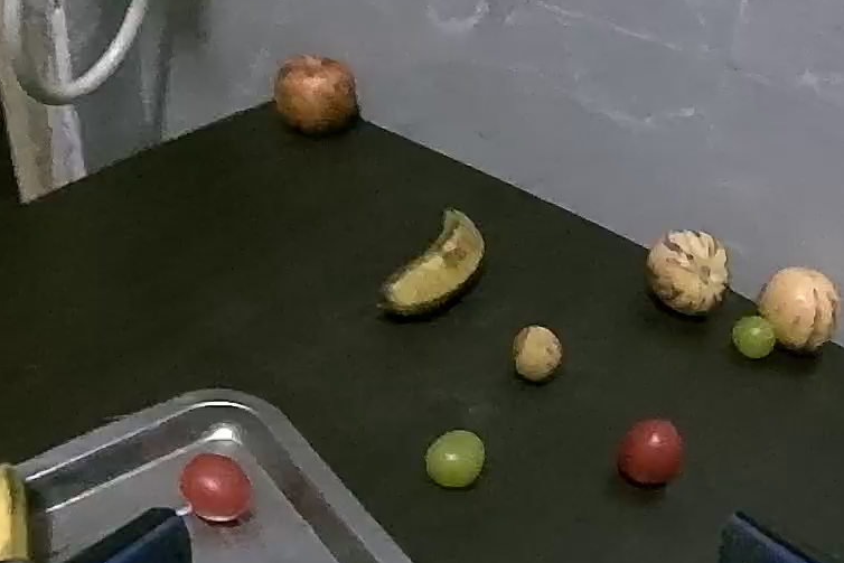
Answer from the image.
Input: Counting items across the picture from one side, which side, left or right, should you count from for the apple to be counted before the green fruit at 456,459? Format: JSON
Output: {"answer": "left"}
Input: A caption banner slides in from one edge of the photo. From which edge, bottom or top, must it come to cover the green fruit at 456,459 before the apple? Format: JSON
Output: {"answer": "bottom"}
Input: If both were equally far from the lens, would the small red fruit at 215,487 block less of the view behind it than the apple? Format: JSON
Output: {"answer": "yes"}
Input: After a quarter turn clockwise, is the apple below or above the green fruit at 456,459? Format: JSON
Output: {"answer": "above"}
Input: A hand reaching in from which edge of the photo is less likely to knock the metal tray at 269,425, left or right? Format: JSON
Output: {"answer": "right"}
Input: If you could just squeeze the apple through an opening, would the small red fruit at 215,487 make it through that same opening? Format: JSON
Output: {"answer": "yes"}
